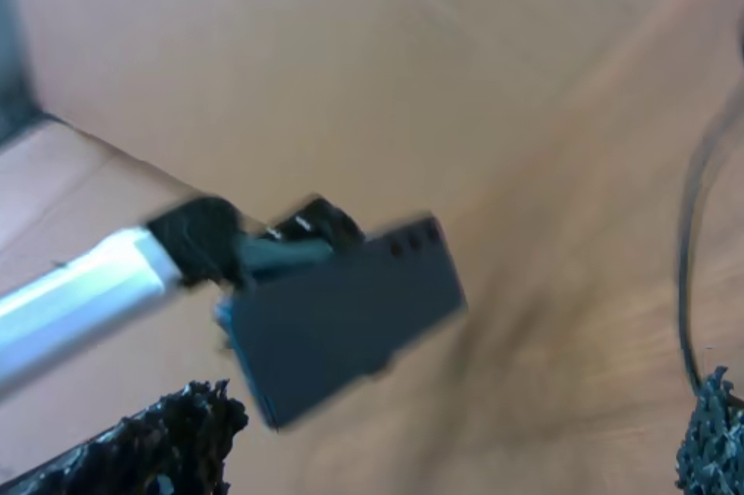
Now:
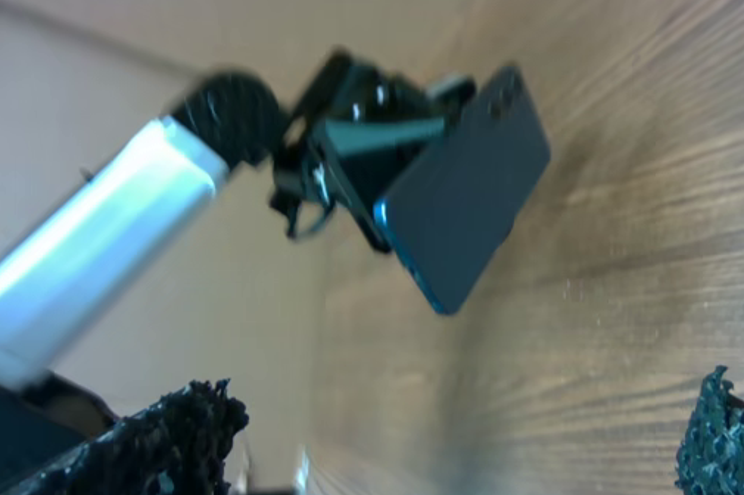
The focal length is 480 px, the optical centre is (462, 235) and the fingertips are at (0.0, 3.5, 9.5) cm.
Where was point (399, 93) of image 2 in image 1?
[323, 225]
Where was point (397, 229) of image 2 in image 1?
[239, 331]
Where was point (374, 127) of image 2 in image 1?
[282, 247]
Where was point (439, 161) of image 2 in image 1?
[310, 273]
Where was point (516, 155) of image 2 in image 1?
[415, 294]
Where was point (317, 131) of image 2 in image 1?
[239, 247]
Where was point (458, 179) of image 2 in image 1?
[330, 294]
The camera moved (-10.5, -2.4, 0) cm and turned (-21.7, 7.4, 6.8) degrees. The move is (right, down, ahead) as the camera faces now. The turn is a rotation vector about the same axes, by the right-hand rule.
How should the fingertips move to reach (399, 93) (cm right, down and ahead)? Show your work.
In image 1: (323, 225)
Lens distortion: small
Corrected for the turn = (323, 225) rotated by (21.7, -7.4, -6.8) degrees = (226, 51)
Shift in x = 226 - 399 = -173 px
Pixels from centre = 226 - 462 = -236 px
Depth = (focal length · move right - pixels from centre · move ahead) / shift = (480 · (-10.5) - (-236) · 0) / (-173) = (-5040 - 0) / (-173) = -5040 / (-173) = 29.1 cm
Right of the camera = (x - centre x) · depth / focal length = (399 - 462) · 29.1 / 480 = -3.8 cm
Down from the camera = (y - centre y) · depth / focal length = (93 - 235) · 29.1 / 480 = -8.6 cm
Offset = (right, down, depth) - fingertips = (-3.8, -8.6, 29.1) - (0.0, 3.5, 9.5) = (-3.8, -12.1, 19.6) cm
Would the fingertips close on that exact spot? no
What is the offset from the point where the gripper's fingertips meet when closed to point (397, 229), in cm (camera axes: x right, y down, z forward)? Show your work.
In image 1: (239, 331)
Lens distortion: small
Corrected for the turn = (239, 331) rotated by (21.7, -7.4, -6.8) degrees = (165, 179)
Shift in x = 165 - 397 = -232 px
Pixels from centre = 165 - 462 = -297 px
Depth = (focal length · move right - pixels from centre · move ahead) / shift = (480 · (-10.5) - (-297) · 0) / (-232) = (-5040 - 0) / (-232) = -5040 / (-232) = 21.7 cm
Right of the camera = (x - centre x) · depth / focal length = (397 - 462) · 21.7 / 480 = -2.9 cm
Down from the camera = (y - centre y) · depth / focal length = (229 - 235) · 21.7 / 480 = -0.3 cm
Offset = (right, down, depth) - fingertips = (-2.9, -0.3, 21.7) - (0.0, 3.5, 9.5) = (-2.9, -3.8, 12.2) cm
Would the fingertips close on that exact spot? no
